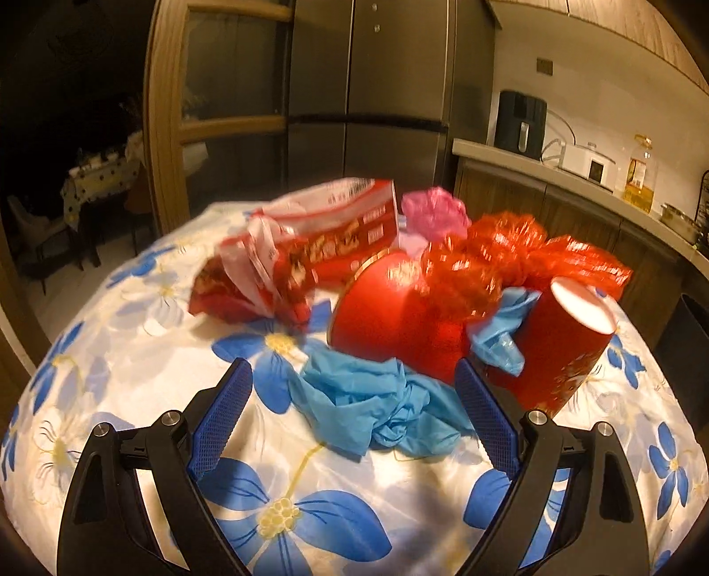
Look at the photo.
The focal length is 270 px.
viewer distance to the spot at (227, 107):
87 centimeters
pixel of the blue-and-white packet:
not in view
